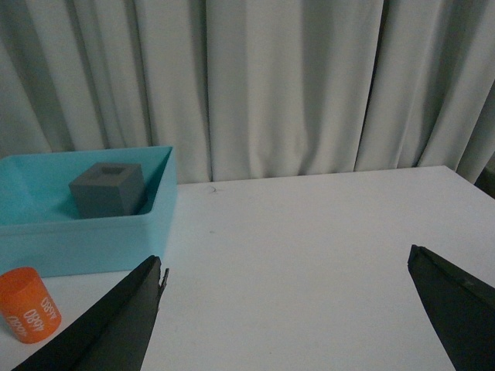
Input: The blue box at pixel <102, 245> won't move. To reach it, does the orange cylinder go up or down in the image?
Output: up
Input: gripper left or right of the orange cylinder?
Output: right
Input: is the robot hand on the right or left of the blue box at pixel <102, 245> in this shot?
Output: right
